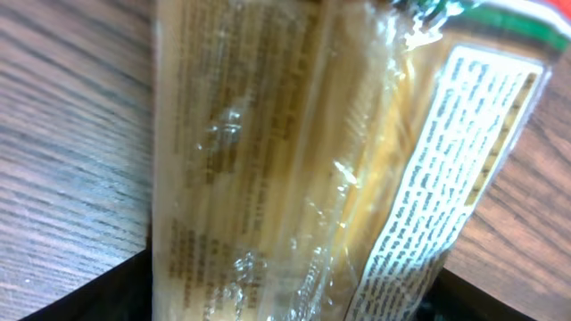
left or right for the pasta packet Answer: Right, that's it.
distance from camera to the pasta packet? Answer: Roughly 6.7 cm from the viewpoint.
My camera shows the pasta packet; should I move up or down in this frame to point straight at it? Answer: Needs to go up.
